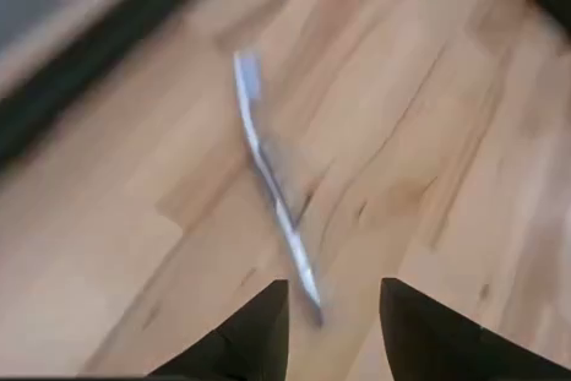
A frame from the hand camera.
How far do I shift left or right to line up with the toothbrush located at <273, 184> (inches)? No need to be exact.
Left: 1 inch
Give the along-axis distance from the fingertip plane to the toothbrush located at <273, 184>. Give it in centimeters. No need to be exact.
16 centimeters
